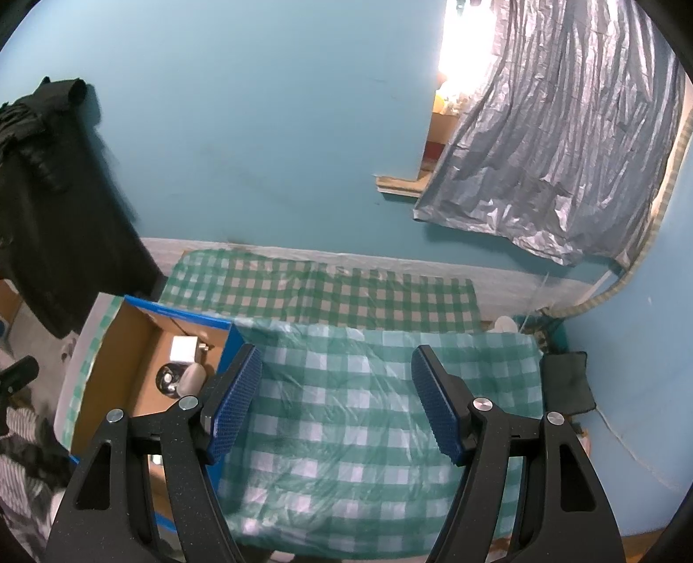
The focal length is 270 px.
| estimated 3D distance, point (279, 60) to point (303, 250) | 0.633 m |
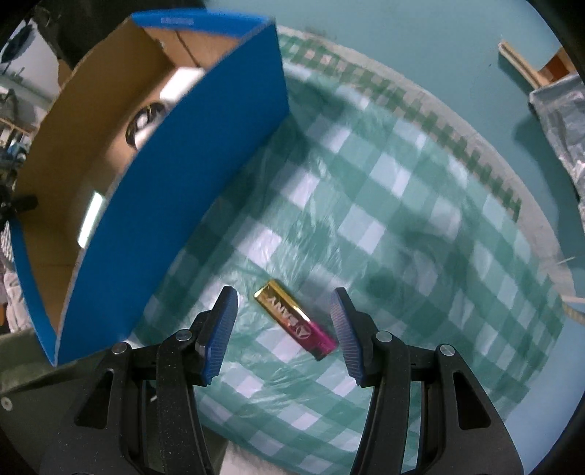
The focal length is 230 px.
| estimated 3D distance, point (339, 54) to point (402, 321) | 0.756 m |
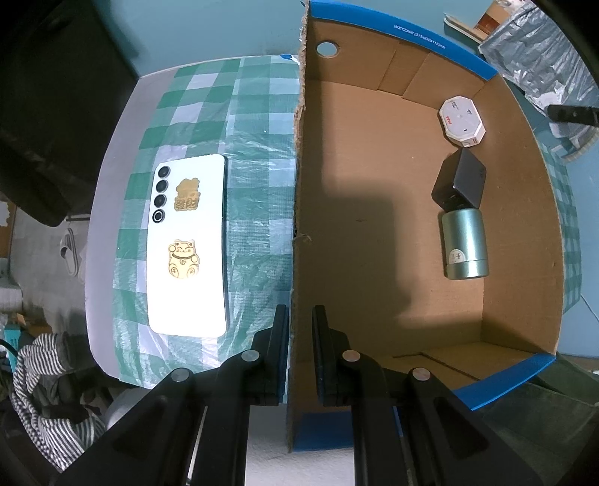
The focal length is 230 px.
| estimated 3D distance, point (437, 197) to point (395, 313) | 0.122 m |
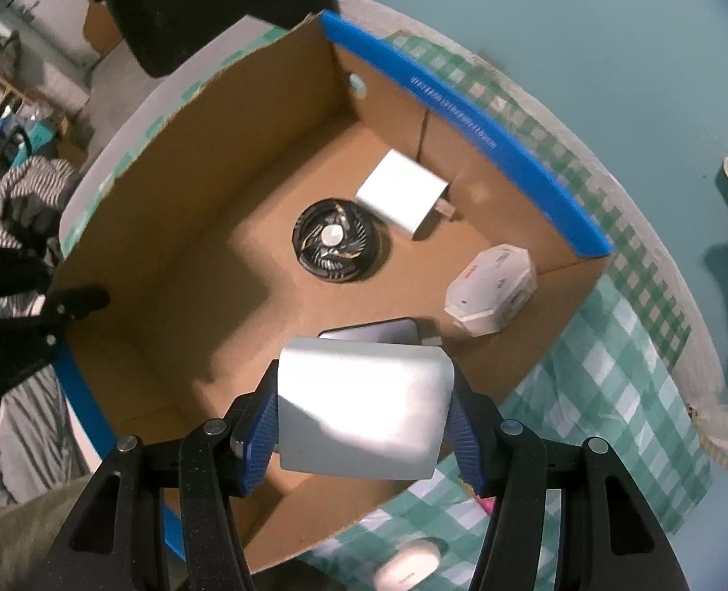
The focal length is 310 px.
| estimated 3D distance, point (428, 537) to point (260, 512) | 0.151 m |
